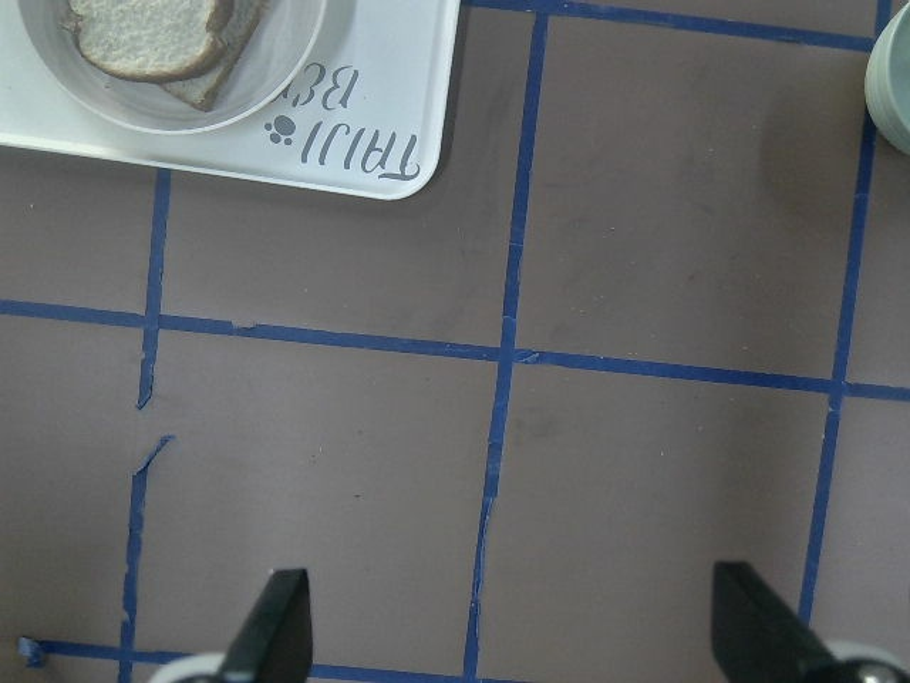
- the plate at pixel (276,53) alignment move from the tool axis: Left 135 mm, up 219 mm.
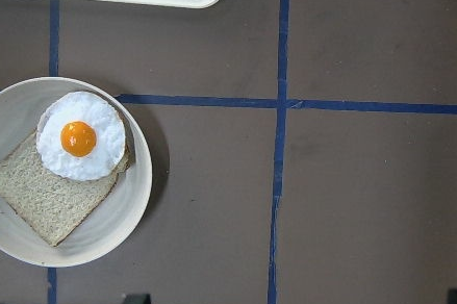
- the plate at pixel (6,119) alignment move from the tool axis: Left 279 mm, up 27 mm.
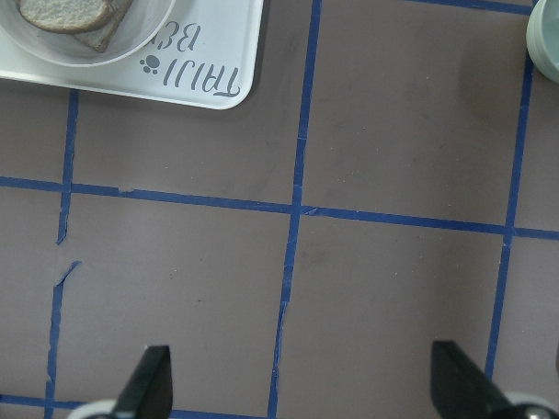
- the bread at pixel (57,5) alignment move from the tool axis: Left 214 mm, up 215 mm.
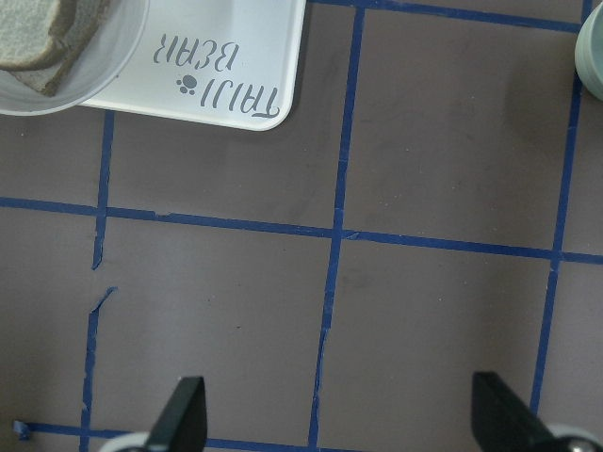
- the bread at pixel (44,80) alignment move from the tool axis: Left 232 mm, up 157 mm.
